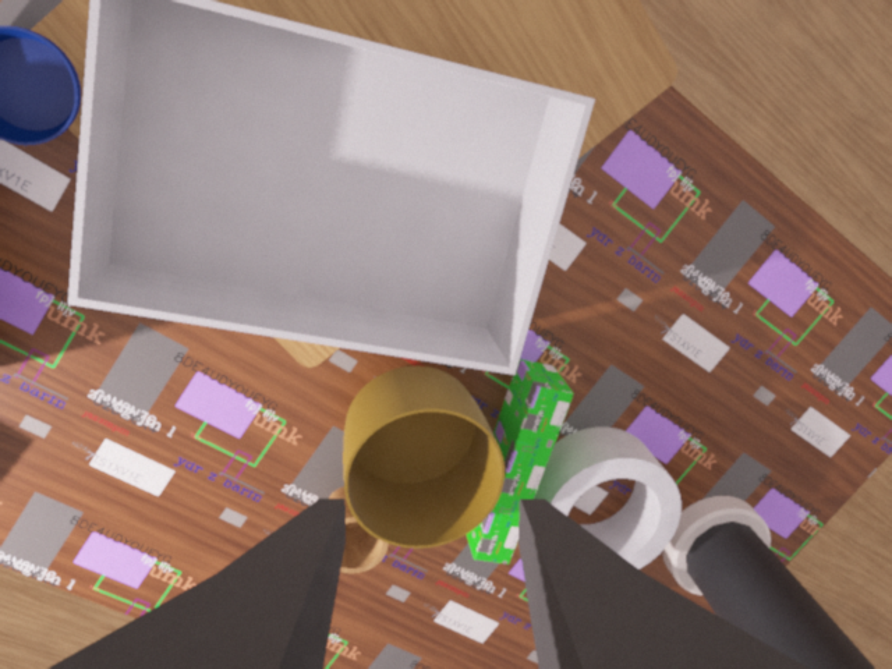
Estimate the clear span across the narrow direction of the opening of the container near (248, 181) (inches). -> 6.5 inches
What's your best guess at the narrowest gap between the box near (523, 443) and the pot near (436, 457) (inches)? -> 0.4 inches
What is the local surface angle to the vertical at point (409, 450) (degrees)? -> 90 deg
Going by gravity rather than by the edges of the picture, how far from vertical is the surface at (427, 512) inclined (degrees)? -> 2 deg
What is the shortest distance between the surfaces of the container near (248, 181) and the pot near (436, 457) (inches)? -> 1.2 inches
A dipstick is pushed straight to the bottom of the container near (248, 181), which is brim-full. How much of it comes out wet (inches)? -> 2.8 inches
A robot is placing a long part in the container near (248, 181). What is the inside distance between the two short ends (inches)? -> 10.1 inches
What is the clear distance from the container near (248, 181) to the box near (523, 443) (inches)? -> 1.3 inches
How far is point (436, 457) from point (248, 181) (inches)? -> 9.7 inches
